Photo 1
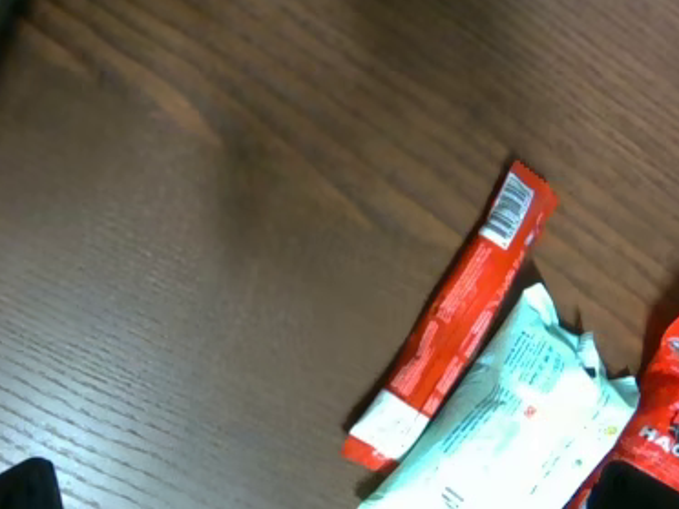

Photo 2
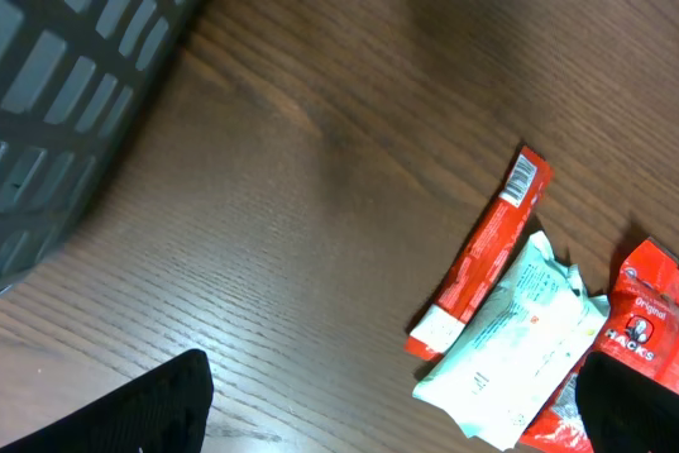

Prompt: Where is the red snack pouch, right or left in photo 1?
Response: right

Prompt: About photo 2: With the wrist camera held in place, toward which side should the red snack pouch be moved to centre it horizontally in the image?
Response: left

